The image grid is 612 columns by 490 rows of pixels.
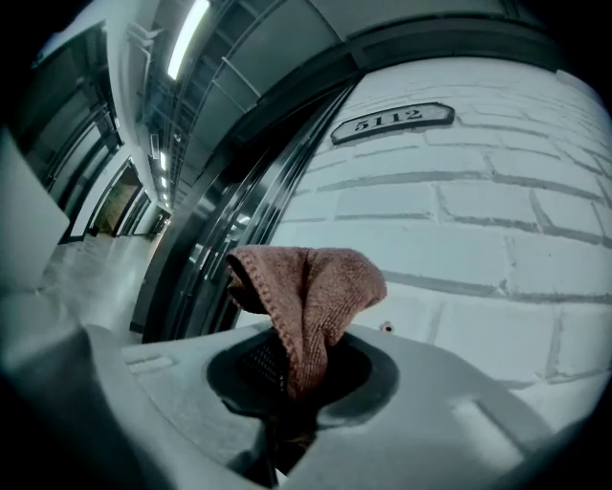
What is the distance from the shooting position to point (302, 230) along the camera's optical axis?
21.5 cm

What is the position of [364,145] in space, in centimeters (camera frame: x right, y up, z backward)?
(10.7, 18.3, -22.9)

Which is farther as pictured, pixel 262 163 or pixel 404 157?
pixel 262 163

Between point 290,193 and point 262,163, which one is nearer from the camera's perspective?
point 290,193

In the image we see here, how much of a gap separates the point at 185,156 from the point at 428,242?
156.94 inches

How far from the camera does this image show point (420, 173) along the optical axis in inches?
5.59

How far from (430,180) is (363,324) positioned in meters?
0.175

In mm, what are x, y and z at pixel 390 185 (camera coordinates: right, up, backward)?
(106, 75, -161)

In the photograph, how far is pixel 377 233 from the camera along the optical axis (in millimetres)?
146

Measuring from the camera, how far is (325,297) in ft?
0.254

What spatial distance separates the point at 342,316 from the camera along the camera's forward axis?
0.253 feet

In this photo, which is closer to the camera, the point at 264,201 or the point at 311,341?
the point at 311,341

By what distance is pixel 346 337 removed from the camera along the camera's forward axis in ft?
0.251

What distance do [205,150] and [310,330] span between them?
3.262 metres

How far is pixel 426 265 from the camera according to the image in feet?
0.341

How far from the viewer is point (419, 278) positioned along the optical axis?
0.103 meters

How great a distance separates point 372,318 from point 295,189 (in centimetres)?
25.4
